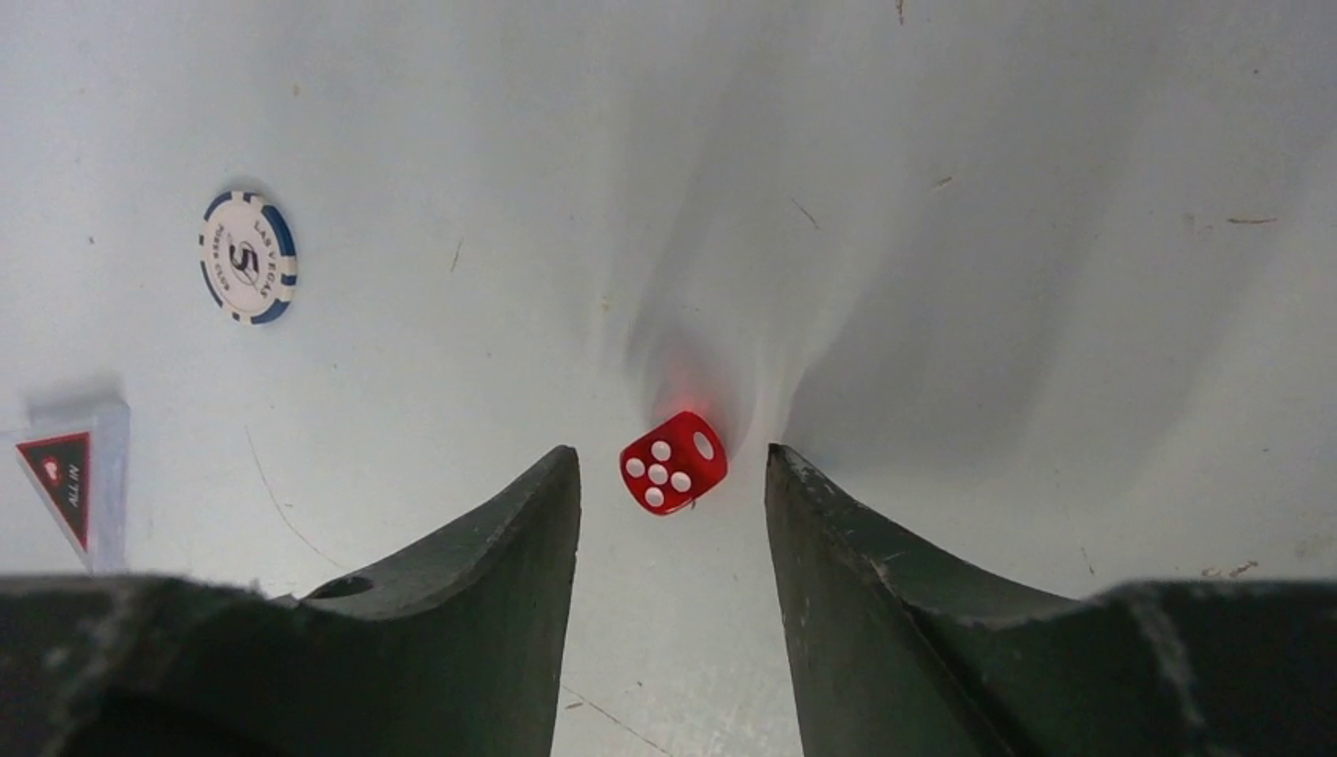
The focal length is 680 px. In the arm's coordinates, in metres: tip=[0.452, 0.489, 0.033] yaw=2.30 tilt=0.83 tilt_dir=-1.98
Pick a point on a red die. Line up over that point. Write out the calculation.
Red die: at (675, 462)
Going straight down, the gripper lands at: (681, 454)
Error right in the picture ≈ -0.001 m
Error up in the picture ≈ -0.003 m
Picture right, in the arm's axes = (cos(yaw), sin(yaw)) = (cos(2.30), sin(2.30)) = (-0.666, 0.746)
Picture up, in the arm's axes = (-sin(yaw), cos(yaw)) = (-0.746, -0.666)
Move = error right × picture right + error up × picture up = -0.001 × (-0.666, 0.746) + (-0.003) × (-0.746, -0.666) = (0.003, 0.001) m
Target = tip + move = (0.452, 0.489) + (0.003, 0.001) = (0.455, 0.490) m
Distance to move = √(0.003² + 0.001²) = 0.003 m
Lined up before moving (within 0.02 m)? 0.003 < 0.02, so yes
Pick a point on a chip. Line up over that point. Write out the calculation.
Chip: at (249, 257)
Going straight down, the gripper lands at: (681, 454)
Error right in the picture ≈ -0.141 m
Error up in the picture ≈ 0.045 m
Picture right, in the arm's axes = (cos(yaw), sin(yaw)) = (cos(2.30), sin(2.30)) = (-0.666, 0.746)
Picture up, in the arm's axes = (-sin(yaw), cos(yaw)) = (-0.746, -0.666)
Move = error right × picture right + error up × picture up = -0.141 × (-0.666, 0.746) + 0.045 × (-0.746, -0.666) = (0.060, -0.135) m
Target = tip + move = (0.452, 0.489) + (0.060, -0.135) = (0.512, 0.354) m
Distance to move = √(0.060² + (-0.135)²) = 0.148 m
Lined up before moving (within 0.02 m)? 0.148 ≥ 0.02, so no
